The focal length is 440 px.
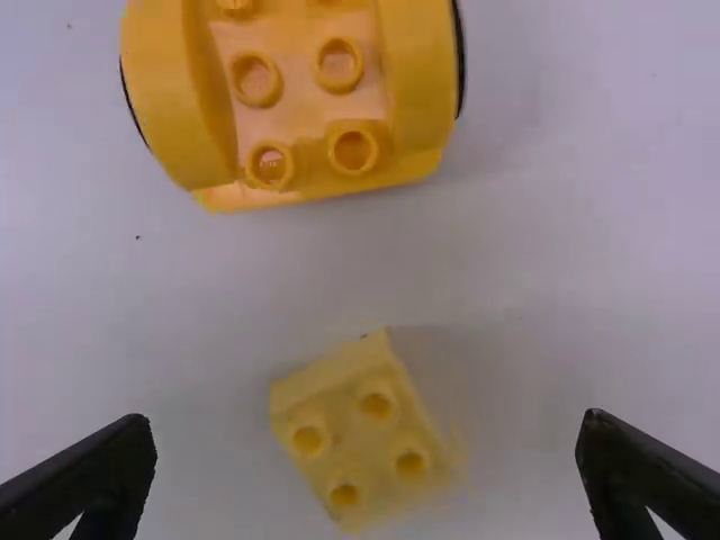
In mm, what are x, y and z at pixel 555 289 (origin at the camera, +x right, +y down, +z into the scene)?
(50, 4, 113)

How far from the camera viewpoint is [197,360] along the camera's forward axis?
0.116 m

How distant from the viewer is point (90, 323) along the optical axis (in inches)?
4.48

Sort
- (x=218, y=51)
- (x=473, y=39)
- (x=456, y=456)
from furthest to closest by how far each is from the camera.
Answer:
(x=456, y=456), (x=473, y=39), (x=218, y=51)

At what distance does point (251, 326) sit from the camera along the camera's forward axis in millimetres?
114

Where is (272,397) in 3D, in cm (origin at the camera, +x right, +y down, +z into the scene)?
(-2.2, 3.0, 11.0)

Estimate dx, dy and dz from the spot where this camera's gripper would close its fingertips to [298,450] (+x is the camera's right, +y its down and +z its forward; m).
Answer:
(-0.015, 0.005, 0.004)

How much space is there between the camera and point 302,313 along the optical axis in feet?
0.374

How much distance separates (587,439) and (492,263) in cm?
4.5

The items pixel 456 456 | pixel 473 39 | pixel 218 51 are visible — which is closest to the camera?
pixel 218 51

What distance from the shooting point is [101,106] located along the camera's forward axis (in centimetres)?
10.2

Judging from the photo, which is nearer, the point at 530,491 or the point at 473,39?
the point at 473,39

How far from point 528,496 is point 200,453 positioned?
0.094 metres

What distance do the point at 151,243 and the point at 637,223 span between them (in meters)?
0.122

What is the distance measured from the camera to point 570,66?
10.2 centimetres

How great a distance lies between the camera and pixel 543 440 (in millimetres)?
123

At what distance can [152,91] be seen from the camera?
0.238ft

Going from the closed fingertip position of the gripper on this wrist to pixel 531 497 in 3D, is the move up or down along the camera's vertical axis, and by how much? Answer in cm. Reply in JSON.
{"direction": "down", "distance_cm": 3.0}

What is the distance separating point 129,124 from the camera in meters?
0.103

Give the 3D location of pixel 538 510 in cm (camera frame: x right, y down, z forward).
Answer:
(5.2, 6.9, 12.8)

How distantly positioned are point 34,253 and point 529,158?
0.409 feet

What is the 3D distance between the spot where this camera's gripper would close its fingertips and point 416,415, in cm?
1.3

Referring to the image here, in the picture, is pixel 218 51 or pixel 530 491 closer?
pixel 218 51

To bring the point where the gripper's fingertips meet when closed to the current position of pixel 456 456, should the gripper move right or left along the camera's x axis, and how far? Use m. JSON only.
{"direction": "right", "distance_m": 0.026}

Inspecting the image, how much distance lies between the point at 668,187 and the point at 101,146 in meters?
0.138

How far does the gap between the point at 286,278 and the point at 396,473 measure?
0.053m

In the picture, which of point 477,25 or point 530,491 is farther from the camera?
point 530,491
